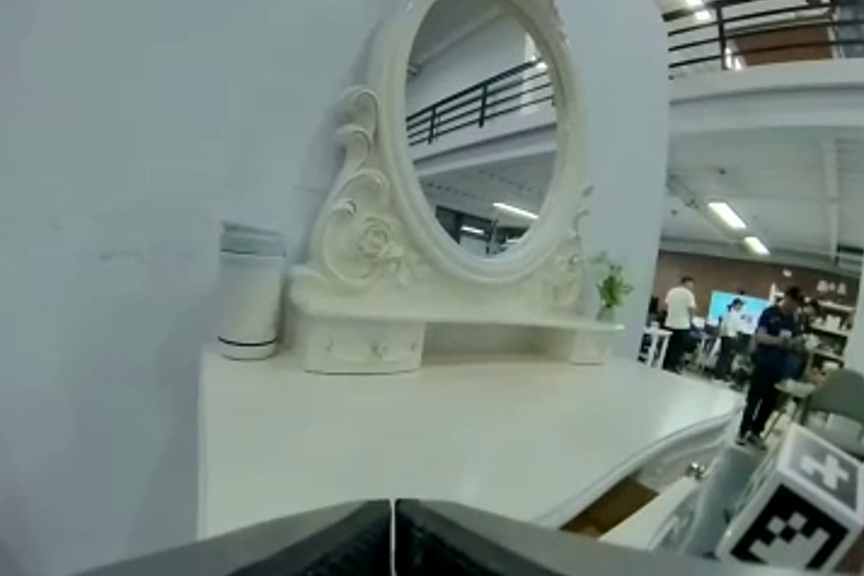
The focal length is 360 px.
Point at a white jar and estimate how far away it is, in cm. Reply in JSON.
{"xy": [250, 289], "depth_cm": 46.1}
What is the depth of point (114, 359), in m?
0.48
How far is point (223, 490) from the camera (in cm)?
22.1
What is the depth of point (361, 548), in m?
0.08
